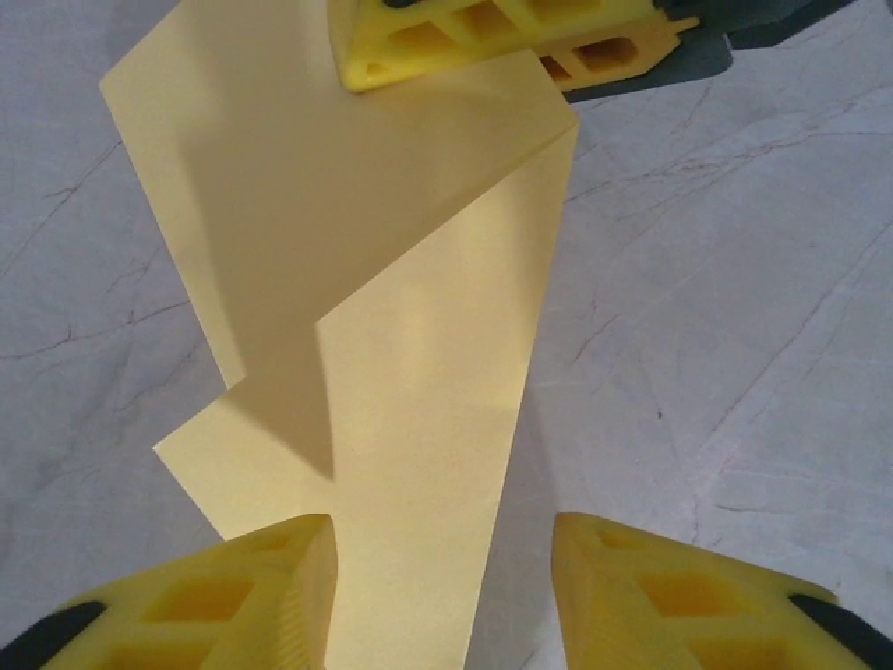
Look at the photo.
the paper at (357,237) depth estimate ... 10.7 cm
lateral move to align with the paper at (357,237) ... 1.6 cm to the left
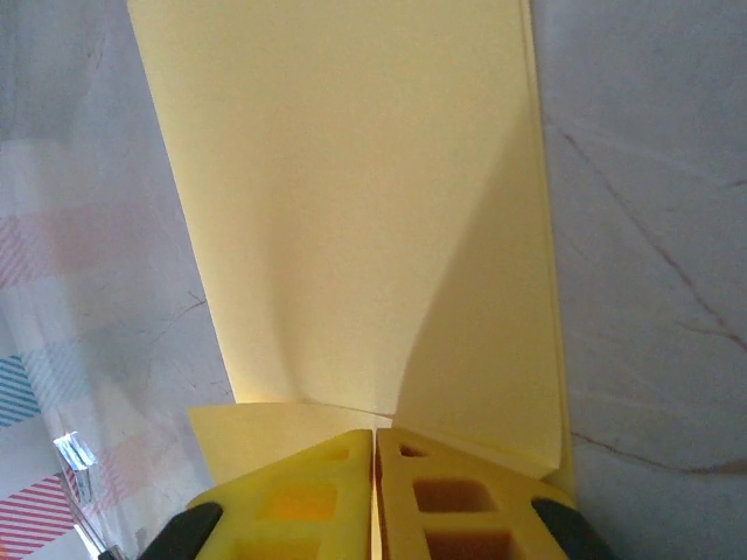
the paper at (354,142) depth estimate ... 7.6 cm
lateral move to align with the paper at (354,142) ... 0.4 cm to the left
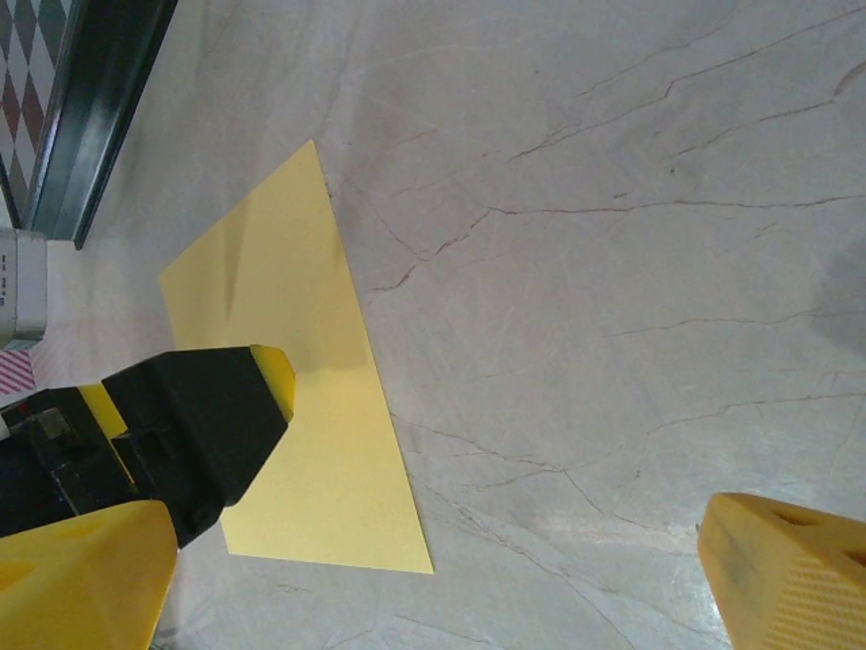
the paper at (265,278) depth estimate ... 26.7 cm
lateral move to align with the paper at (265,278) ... 8.3 cm to the left
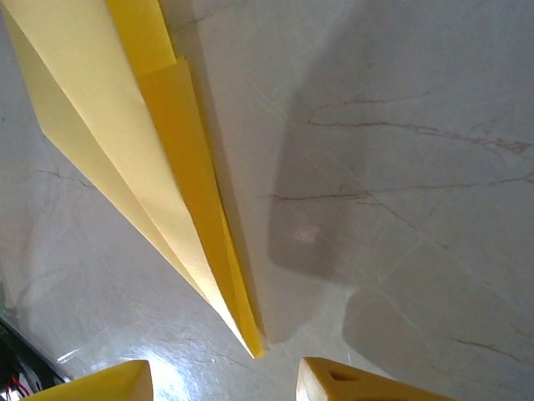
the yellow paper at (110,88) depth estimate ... 10.0 cm
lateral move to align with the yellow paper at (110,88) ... 3.0 cm to the left
